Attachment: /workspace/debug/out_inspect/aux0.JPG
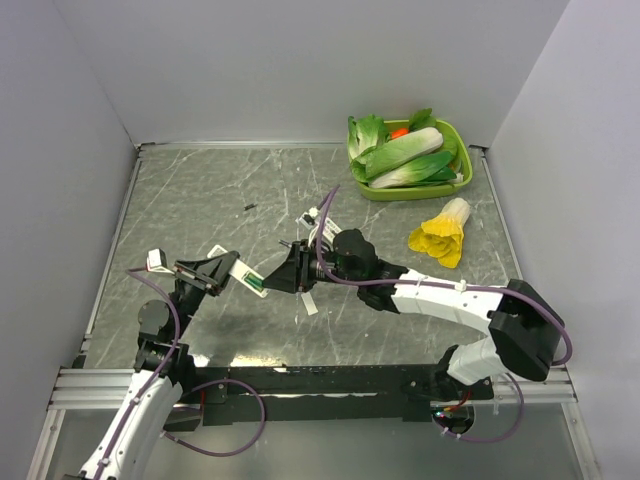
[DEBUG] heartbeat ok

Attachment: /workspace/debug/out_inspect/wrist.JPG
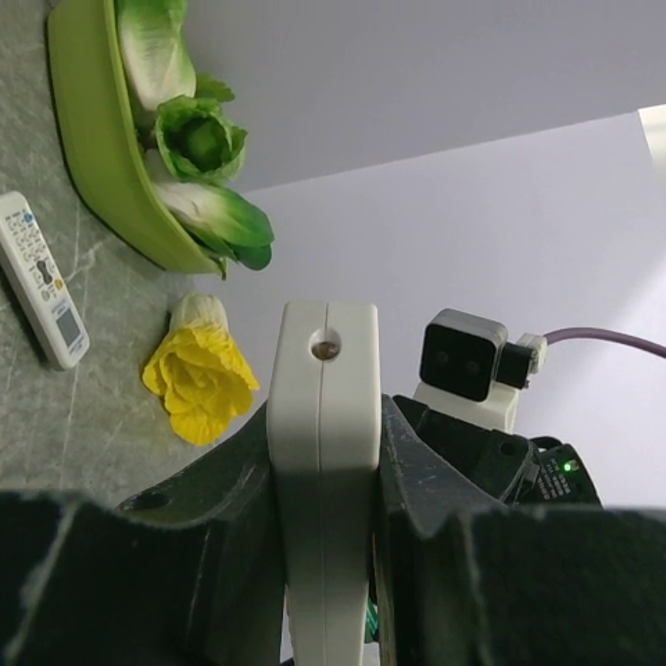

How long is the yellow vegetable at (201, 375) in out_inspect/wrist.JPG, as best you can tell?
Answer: around 15.8 centimetres
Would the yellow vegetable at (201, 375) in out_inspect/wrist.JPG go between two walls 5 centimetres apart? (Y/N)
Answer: N
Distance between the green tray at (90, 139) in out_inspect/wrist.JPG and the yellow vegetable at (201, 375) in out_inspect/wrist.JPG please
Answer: around 28.3 centimetres
